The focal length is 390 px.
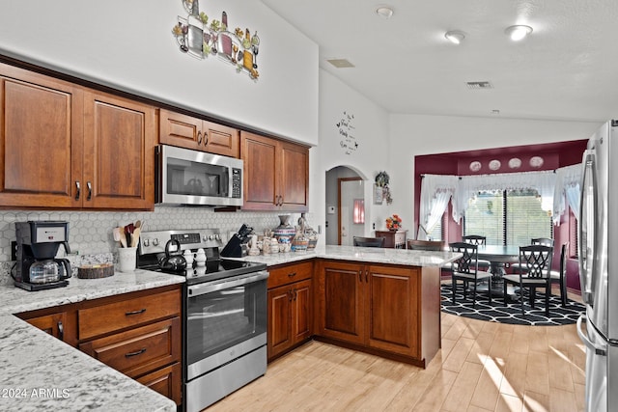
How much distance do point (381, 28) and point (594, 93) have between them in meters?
2.81

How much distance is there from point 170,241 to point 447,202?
6.01 m

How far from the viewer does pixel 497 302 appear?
18.2 ft

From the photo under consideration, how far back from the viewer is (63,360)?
1.06 meters

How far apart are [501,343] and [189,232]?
3136 millimetres

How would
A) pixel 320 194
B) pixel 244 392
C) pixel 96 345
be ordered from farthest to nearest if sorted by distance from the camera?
pixel 320 194 > pixel 244 392 > pixel 96 345

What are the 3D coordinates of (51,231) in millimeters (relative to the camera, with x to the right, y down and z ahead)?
(-1353, 132, 2057)

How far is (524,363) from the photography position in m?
3.32

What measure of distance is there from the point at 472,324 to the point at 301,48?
359 cm

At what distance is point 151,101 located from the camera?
2662mm

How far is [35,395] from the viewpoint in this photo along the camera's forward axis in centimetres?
85

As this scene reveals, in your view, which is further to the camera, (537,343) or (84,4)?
(537,343)

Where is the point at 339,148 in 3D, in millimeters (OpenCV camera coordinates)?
(432, -823, 5559)

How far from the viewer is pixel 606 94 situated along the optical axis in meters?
4.59

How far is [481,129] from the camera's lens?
6793mm

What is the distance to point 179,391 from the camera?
239cm

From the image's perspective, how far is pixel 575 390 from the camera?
2812 millimetres

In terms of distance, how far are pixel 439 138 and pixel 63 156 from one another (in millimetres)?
6326

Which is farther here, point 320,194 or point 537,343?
point 320,194

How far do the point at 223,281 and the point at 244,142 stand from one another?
52.5 inches

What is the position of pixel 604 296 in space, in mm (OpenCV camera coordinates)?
(1510, 463, 1996)

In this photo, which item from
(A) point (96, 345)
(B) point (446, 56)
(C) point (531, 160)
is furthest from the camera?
(C) point (531, 160)

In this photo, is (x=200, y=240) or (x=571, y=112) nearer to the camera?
(x=200, y=240)
